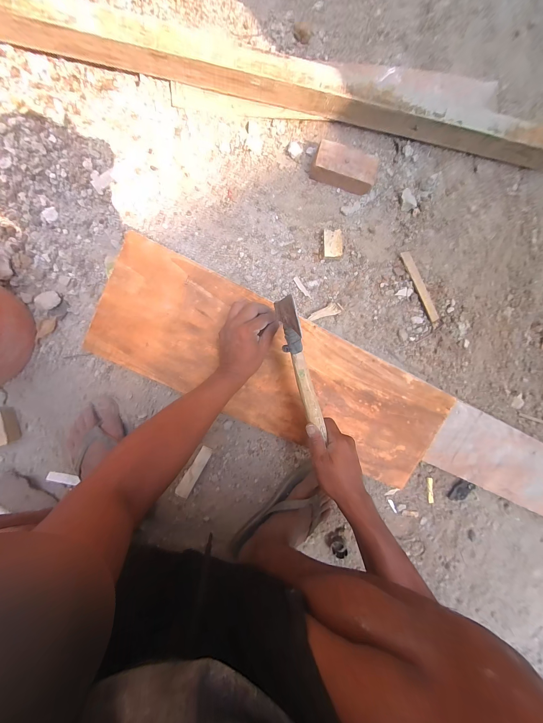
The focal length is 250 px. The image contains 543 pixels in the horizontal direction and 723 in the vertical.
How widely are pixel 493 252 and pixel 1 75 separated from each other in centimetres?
101.1

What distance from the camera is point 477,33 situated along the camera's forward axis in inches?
21.83

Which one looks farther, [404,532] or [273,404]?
[404,532]

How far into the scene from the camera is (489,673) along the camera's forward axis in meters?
0.166

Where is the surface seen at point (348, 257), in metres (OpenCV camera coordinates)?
(0.164, -0.221, 0.531)

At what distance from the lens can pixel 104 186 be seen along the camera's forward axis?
0.455 metres

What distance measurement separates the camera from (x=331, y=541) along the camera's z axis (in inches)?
21.74

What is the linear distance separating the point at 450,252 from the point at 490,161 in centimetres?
21.1

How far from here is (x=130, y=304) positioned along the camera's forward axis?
445 millimetres

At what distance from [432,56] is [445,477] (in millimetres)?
935

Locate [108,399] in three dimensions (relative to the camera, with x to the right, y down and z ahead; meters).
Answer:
(-0.300, 0.070, 0.460)

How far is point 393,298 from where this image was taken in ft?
1.806

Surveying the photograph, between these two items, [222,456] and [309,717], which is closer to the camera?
[309,717]

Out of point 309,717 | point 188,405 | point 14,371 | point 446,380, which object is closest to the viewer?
point 309,717

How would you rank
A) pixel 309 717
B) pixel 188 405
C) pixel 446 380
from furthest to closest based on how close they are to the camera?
pixel 446 380
pixel 188 405
pixel 309 717

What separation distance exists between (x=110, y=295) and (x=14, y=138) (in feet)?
1.060

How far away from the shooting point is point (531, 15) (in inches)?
22.49

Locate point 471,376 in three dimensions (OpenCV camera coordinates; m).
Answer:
(0.457, 0.035, 0.572)

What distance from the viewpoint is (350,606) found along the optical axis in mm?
237

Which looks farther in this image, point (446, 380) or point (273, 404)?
point (446, 380)

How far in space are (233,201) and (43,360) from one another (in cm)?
46.8

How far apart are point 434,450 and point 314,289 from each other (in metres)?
0.424

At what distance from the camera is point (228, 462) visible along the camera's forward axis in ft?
1.677
